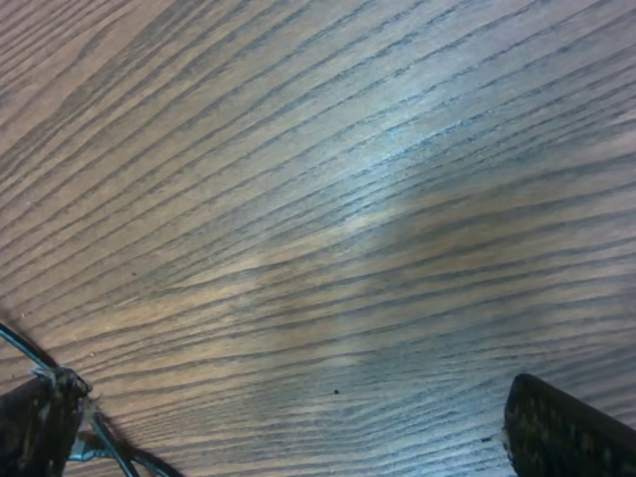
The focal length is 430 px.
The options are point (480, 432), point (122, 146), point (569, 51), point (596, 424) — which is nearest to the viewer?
point (596, 424)

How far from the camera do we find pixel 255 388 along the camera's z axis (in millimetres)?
190

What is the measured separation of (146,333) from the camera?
201mm

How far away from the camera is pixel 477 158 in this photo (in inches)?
6.14

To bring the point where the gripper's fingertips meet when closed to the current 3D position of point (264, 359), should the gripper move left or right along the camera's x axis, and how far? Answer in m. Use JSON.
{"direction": "left", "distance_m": 0.019}

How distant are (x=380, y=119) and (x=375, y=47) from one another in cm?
2.7

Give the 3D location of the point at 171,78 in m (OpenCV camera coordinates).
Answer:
(-0.064, -0.069, 0.183)

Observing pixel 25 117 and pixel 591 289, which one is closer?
pixel 591 289

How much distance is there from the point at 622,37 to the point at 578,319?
0.094 meters

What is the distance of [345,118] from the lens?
0.166 m

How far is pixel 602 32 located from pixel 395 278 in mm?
107

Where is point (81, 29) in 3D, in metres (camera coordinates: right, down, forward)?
(-0.109, -0.096, 0.192)

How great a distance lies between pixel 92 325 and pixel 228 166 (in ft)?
0.357

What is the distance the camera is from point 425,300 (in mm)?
166

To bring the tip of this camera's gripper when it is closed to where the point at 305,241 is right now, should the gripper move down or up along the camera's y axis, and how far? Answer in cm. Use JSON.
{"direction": "up", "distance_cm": 3.3}

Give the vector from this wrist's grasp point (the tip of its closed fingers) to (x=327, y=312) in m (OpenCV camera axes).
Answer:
(0.008, -0.004, 0.082)

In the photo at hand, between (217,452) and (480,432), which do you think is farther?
(217,452)

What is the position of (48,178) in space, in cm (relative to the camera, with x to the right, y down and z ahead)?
(-13.4, -3.0, 20.6)

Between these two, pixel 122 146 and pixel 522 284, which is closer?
pixel 522 284

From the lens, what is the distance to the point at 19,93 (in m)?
0.205

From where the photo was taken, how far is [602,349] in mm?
153

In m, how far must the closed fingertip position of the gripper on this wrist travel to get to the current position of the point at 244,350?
0.099

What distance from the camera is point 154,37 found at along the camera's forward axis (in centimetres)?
18.3

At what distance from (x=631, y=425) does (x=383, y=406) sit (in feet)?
0.280

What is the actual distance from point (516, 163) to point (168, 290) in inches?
6.02

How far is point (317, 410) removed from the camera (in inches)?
7.21

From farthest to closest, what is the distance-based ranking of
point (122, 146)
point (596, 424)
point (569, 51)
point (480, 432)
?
point (122, 146), point (480, 432), point (569, 51), point (596, 424)
